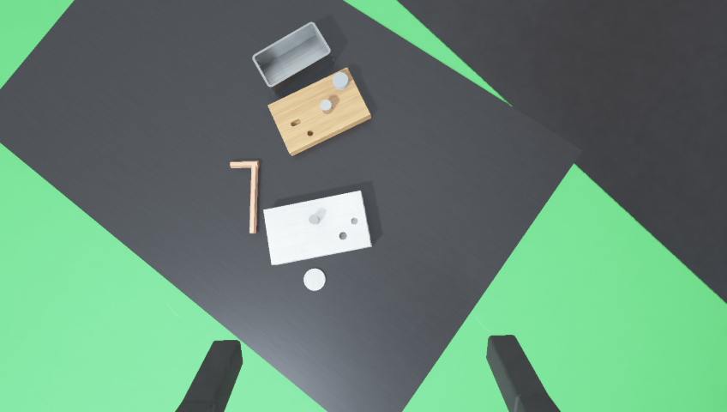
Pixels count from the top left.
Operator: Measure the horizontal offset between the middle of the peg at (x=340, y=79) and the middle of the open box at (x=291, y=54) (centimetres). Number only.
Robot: 6.2
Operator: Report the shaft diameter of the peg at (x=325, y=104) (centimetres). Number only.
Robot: 1.3
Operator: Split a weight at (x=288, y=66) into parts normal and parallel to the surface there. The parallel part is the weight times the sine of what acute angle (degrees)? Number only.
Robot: 0
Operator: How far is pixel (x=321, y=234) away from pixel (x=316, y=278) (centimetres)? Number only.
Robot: 4.9
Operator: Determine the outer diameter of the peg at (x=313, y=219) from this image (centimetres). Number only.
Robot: 1.0
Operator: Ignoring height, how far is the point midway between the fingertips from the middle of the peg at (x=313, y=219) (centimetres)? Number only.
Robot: 10.7
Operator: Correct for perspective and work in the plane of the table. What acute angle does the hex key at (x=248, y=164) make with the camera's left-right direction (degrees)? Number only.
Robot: 90
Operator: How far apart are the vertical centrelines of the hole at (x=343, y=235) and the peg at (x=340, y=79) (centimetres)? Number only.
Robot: 17.4
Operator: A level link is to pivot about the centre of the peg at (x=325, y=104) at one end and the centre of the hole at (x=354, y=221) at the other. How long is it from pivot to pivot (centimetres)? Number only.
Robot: 13.1
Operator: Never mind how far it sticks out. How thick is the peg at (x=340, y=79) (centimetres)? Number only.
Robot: 1.7
